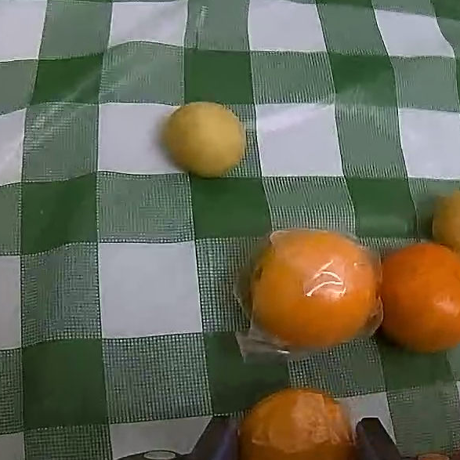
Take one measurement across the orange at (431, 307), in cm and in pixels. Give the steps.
True span ~ 3.6 cm
Edge pixels: (431, 242), (431, 351)
Span in the image = 351 - 242 = 109 px
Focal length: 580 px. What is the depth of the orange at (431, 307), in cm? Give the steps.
Depth = focal length * true span / span in the image = 580 * 3.6 / 109 = 19.2 cm
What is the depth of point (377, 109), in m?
0.233
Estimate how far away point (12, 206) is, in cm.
18.0
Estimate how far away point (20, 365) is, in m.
0.165
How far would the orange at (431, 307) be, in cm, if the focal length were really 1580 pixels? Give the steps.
Depth = focal length * true span / span in the image = 1580 * 3.6 / 109 = 52.2 cm
